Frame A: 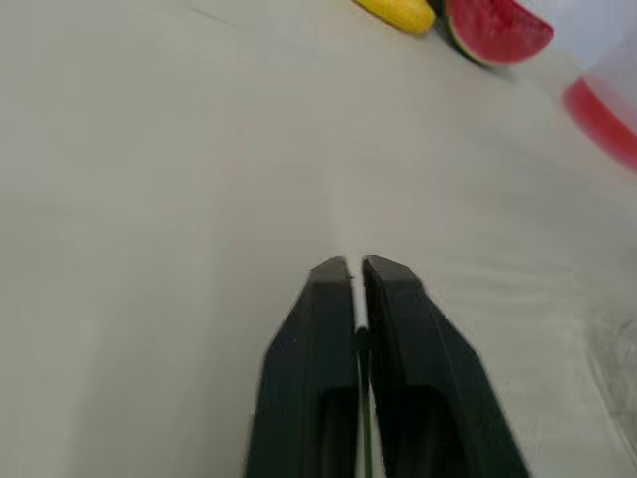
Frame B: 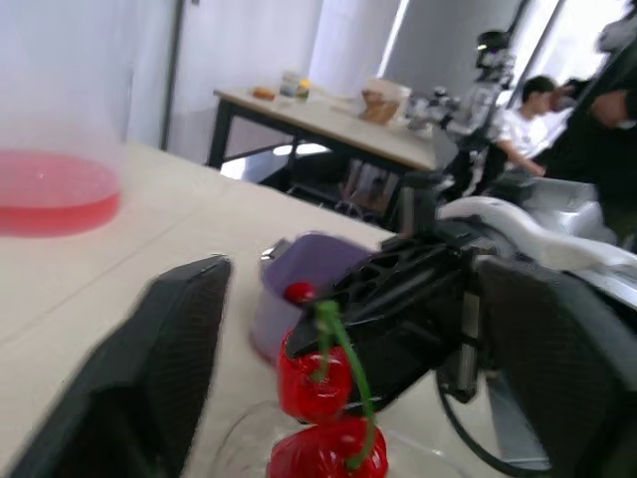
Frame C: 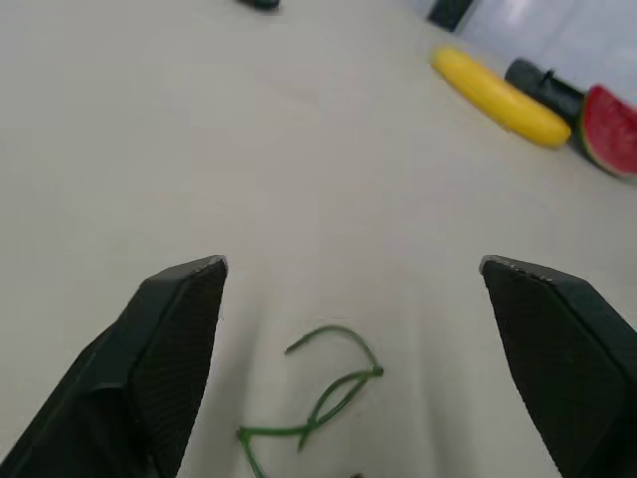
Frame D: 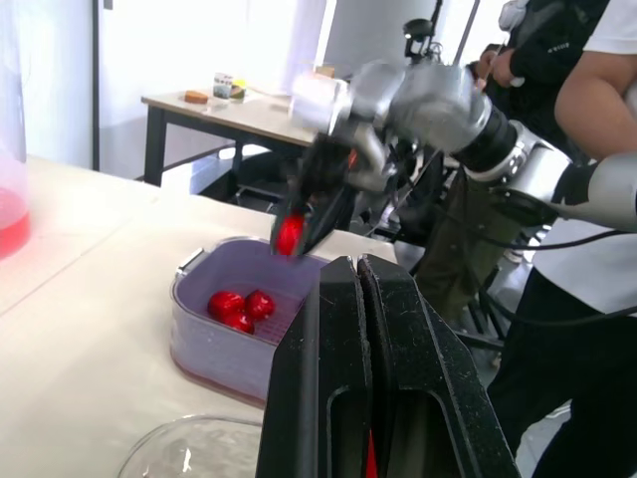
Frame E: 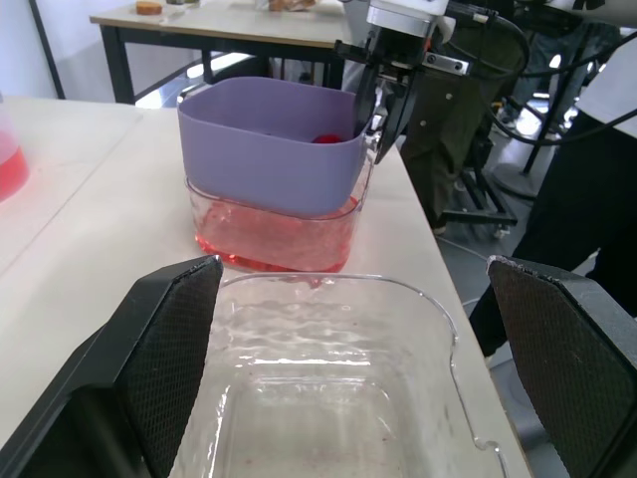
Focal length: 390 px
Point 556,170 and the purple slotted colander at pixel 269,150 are fifty-seven centimetres apart.
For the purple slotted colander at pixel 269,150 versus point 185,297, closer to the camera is point 185,297.
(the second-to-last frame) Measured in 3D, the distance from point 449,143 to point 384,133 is six centimetres.
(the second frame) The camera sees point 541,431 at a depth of eight centimetres.
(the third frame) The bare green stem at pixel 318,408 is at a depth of thirteen centimetres.
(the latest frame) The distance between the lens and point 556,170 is sixty-four centimetres.
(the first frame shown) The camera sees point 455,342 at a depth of seven centimetres.
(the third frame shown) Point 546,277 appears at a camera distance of eight centimetres.
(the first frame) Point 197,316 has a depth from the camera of twelve centimetres.
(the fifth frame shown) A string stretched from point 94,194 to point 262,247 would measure twenty-two centimetres.
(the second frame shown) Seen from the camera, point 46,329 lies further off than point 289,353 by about twenty centimetres.
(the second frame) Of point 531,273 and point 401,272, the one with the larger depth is point 401,272.
